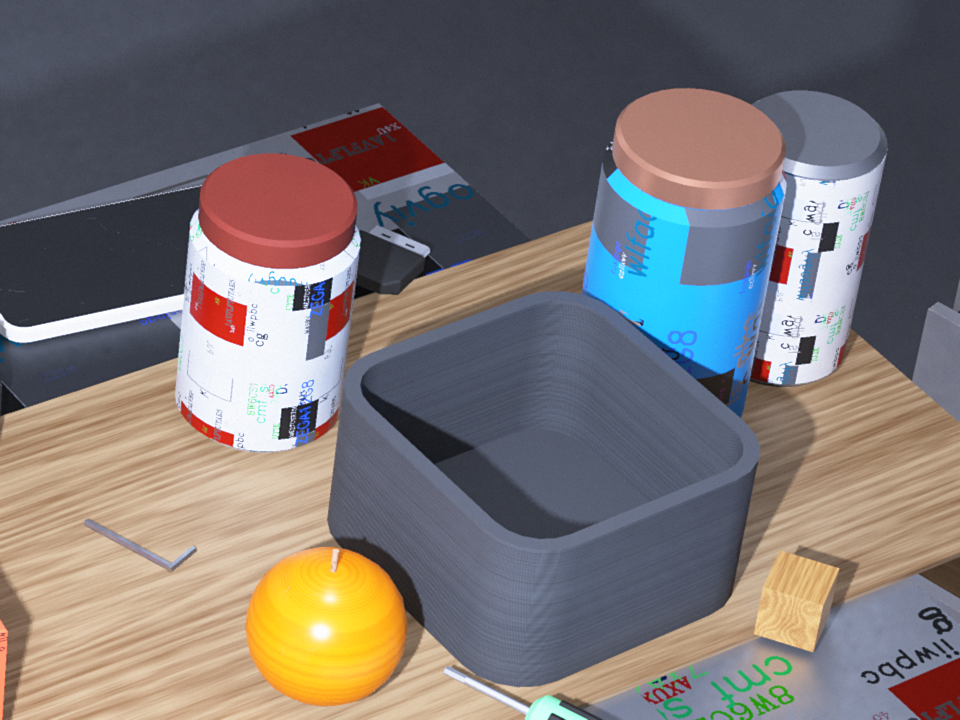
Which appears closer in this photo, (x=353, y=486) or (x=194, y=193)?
(x=353, y=486)

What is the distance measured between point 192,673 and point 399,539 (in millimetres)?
104

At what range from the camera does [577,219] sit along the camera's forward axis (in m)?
3.378

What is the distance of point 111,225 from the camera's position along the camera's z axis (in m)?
1.982

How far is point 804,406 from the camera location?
76.50 inches

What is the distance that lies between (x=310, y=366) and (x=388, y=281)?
5.25 inches

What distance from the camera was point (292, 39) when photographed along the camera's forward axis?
11.590 feet

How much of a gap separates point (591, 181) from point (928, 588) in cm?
66.1

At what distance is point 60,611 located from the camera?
177.7cm

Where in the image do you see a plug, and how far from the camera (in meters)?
[388, 261], 1.979 meters

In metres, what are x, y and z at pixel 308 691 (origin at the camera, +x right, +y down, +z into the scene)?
(-0.068, 0.132, 1.723)

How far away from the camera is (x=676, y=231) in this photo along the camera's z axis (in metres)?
1.827

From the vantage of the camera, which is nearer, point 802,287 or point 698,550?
point 698,550

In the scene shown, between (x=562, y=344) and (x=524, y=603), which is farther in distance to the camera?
(x=562, y=344)

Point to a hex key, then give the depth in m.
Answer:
(140,550), 1.809 m

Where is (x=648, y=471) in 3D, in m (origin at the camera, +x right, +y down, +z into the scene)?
(0.072, 0.048, 1.864)

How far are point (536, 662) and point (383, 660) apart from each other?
7.4 centimetres

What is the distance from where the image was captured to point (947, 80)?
141.55 inches

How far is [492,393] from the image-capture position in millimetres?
1873
